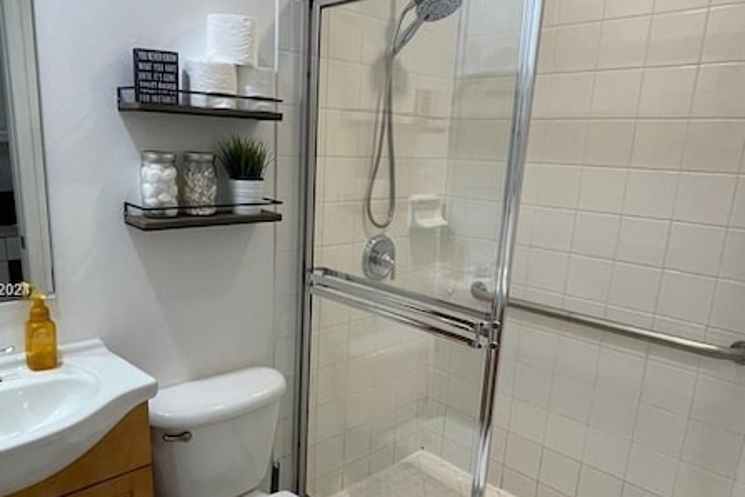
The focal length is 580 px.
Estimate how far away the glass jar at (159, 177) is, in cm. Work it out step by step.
Edges: (159, 151), (159, 211)
True size ~ 15.0 cm
Size in the image = 211 - 151 = 60 px
Distance from the camera = focal length * true size / size in the image = 580 * 15.0 / 60 = 145.0 cm
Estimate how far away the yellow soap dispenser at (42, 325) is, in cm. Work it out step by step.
Edges: (34, 289), (41, 372)
True size ~ 19.2 cm
Size in the image = sqrt((41 - 34)**2 + (372 - 289)**2) = 83 px
Distance from the camera = focal length * true size / size in the image = 580 * 19.2 / 83 = 134.2 cm
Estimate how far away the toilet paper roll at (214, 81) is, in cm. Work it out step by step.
Edges: (186, 84), (237, 84)
True size ~ 12.8 cm
Size in the image = 237 - 186 = 51 px
Distance from the camera = focal length * true size / size in the image = 580 * 12.8 / 51 = 145.6 cm
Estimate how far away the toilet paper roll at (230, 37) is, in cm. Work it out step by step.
Edges: (231, 14), (231, 65)
True size ~ 13.1 cm
Size in the image = 65 - 14 = 51 px
Distance from the camera = focal length * true size / size in the image = 580 * 13.1 / 51 = 149.0 cm
